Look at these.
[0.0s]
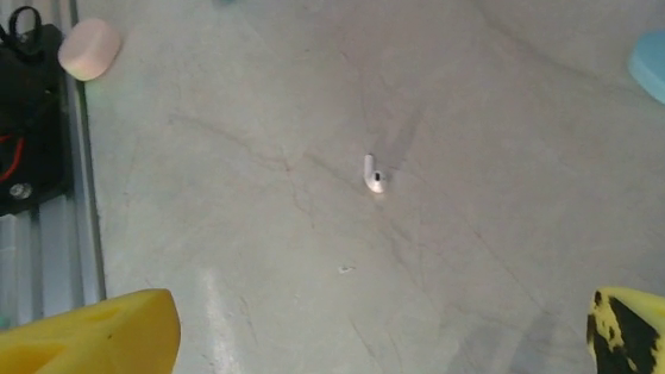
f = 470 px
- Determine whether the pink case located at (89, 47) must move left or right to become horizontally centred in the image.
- right
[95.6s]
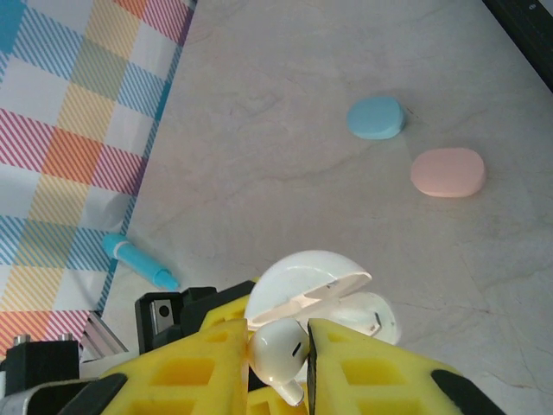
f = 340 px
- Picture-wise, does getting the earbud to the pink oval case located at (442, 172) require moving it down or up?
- up
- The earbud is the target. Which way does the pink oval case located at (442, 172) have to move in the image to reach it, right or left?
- left
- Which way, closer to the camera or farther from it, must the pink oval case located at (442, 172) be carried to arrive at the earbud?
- closer
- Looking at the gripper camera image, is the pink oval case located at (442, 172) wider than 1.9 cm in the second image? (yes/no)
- yes
